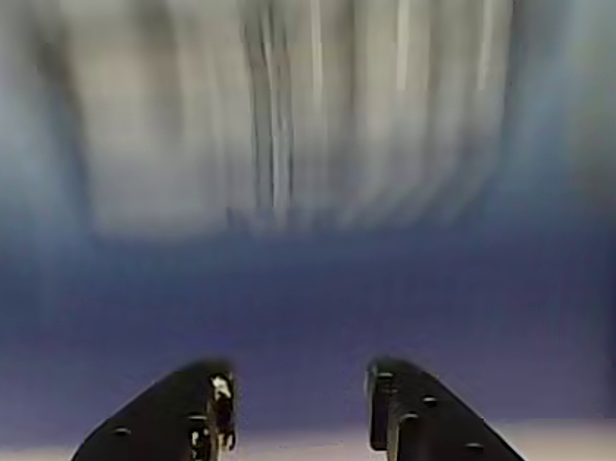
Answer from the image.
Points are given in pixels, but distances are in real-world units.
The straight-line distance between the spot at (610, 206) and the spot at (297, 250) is 0.112 m.
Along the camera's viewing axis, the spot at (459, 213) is 0.337 m out.
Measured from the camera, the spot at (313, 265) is 0.343 m away.
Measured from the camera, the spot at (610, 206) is 0.341 m away.
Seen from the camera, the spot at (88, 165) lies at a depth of 0.317 m.
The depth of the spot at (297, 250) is 0.340 m.
